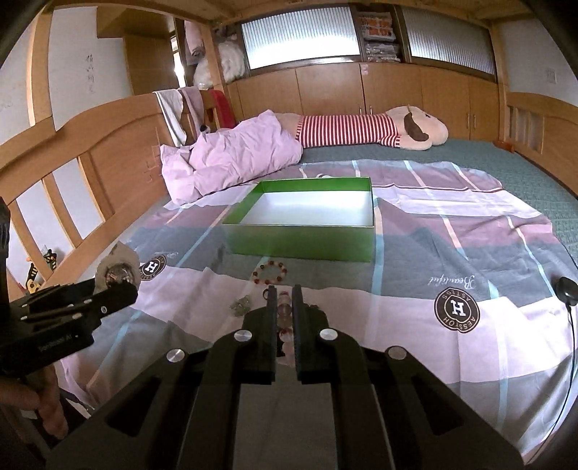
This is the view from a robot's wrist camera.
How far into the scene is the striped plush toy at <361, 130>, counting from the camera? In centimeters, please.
About 97.0 cm from the camera.

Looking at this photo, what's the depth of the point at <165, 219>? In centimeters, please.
I'd estimate 65.1 cm.

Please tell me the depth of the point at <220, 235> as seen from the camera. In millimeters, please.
513 mm from the camera.

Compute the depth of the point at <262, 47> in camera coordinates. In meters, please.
It's roughly 1.027 m from the lens.

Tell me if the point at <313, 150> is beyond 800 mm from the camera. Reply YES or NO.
YES.

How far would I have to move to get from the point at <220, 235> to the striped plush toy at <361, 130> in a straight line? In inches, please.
Estimated: 34.3 in.

